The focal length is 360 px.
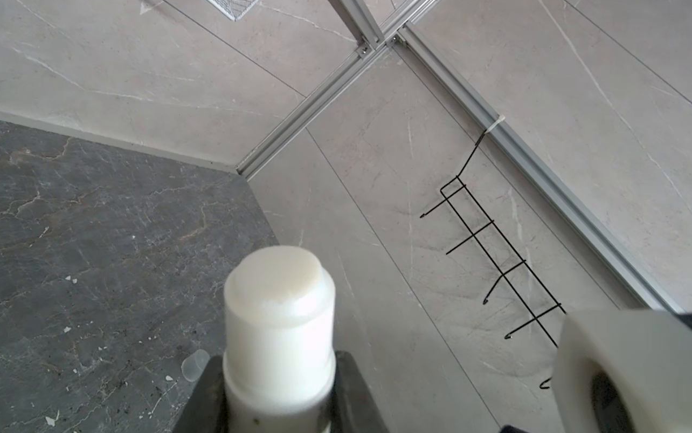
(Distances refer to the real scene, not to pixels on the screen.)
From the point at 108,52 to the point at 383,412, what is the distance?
76.4 cm

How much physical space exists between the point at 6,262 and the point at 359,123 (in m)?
0.66

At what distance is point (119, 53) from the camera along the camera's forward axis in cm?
43.3

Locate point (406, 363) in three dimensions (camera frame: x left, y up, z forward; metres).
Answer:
(-0.106, -0.258, 0.761)

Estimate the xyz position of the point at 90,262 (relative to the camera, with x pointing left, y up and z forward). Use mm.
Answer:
(298, -52, 383)

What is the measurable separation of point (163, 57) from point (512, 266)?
0.67m

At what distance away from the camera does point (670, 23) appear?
631mm

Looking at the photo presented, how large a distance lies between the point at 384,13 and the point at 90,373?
742 millimetres

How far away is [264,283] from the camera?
0.07 m

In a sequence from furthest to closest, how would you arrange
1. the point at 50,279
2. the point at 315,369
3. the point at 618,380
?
the point at 50,279
the point at 618,380
the point at 315,369

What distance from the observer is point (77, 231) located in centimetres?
38.8

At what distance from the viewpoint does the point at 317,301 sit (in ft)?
0.23

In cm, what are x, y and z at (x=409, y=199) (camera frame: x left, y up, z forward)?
(-12.1, 3.7, 76.5)

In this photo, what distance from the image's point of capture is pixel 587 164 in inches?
26.25

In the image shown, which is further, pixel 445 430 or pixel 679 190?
pixel 445 430

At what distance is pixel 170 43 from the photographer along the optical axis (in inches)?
18.66

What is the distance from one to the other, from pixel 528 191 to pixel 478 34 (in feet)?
0.96

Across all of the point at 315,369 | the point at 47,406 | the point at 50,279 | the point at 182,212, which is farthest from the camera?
the point at 182,212

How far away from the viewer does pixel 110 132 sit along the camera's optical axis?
0.53m

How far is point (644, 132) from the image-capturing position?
2.106 feet

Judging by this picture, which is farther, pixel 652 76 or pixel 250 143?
pixel 250 143

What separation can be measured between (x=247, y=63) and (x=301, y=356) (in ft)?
2.05
